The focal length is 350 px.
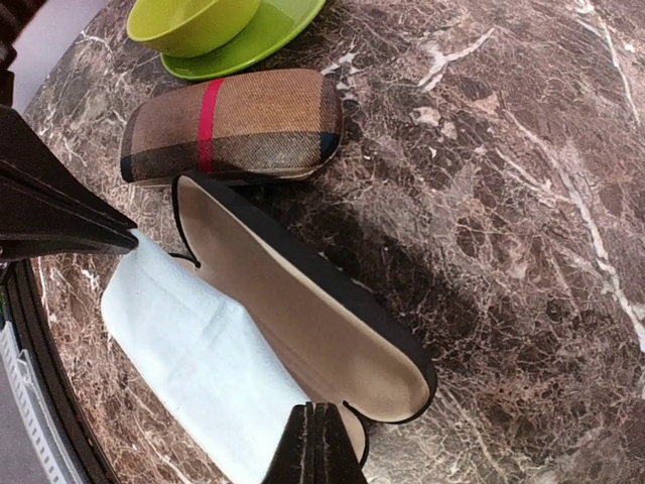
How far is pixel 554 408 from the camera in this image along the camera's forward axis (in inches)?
4.89

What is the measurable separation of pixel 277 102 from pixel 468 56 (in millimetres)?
117

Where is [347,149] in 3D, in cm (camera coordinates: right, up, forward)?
(1.9, 5.1, 18.5)

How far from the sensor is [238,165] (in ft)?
0.57

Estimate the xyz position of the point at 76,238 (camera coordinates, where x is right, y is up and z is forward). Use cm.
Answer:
(-8.8, 0.2, 10.8)

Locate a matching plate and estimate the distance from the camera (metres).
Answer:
(276,31), 0.210 metres

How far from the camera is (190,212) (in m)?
0.18

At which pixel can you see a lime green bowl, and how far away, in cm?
(192, 20), 17.7 cm

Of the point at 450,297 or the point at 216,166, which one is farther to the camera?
the point at 216,166

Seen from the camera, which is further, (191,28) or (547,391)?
(191,28)

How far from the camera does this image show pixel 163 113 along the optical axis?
0.19 meters

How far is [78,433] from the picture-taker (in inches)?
8.58

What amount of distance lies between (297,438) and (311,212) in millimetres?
128

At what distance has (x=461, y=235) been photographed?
0.16m

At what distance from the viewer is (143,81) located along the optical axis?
0.870ft

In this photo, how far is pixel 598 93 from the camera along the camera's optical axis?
140mm

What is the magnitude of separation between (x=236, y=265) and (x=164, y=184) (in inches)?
3.22

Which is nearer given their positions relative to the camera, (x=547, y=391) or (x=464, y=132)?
(x=547, y=391)

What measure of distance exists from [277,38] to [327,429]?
22.6 cm
